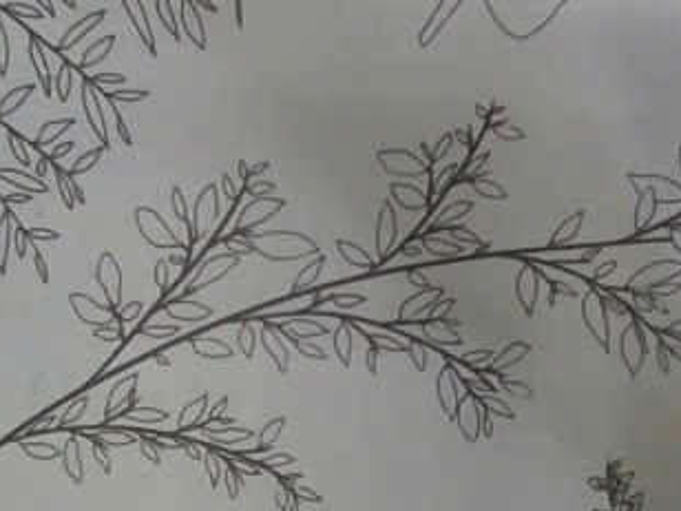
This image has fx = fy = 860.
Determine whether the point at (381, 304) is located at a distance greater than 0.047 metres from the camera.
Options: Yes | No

Yes

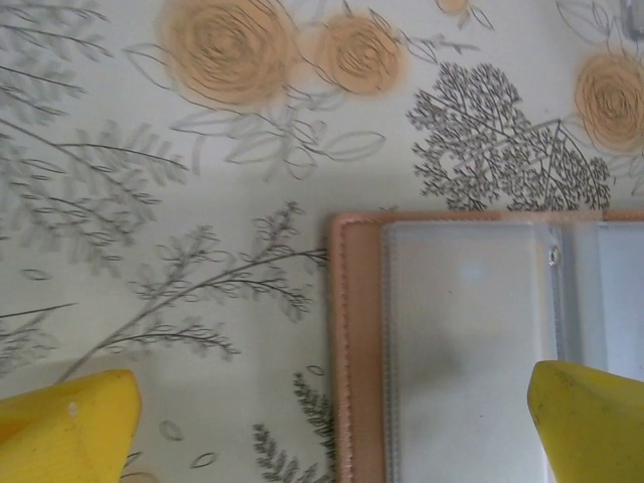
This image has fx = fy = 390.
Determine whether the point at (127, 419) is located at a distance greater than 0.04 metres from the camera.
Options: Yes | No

Yes

